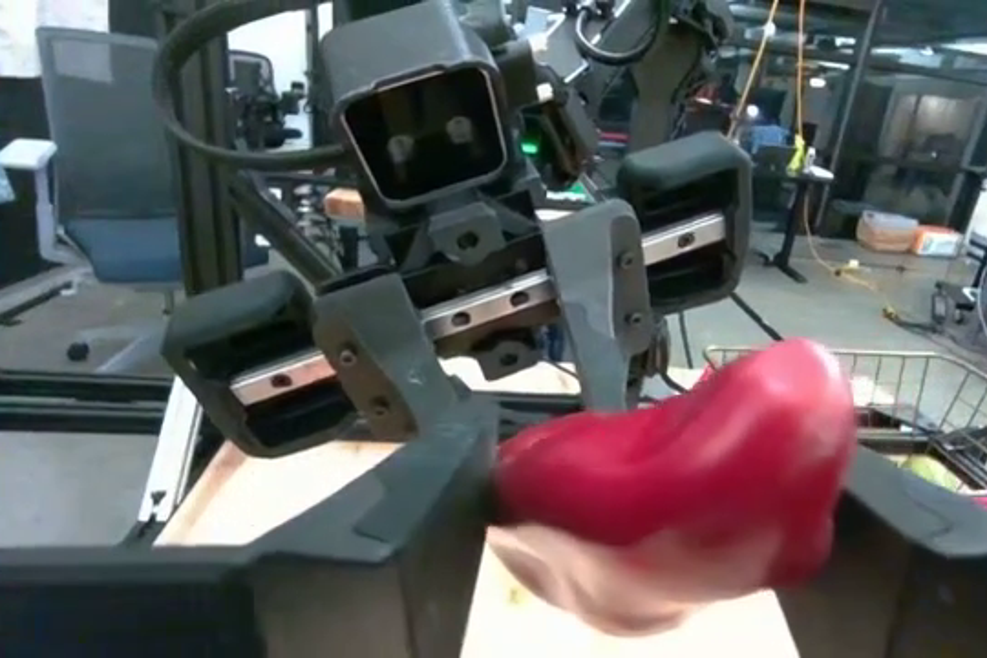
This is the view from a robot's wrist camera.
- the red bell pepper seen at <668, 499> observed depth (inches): 2.7
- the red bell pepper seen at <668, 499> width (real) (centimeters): 2.5
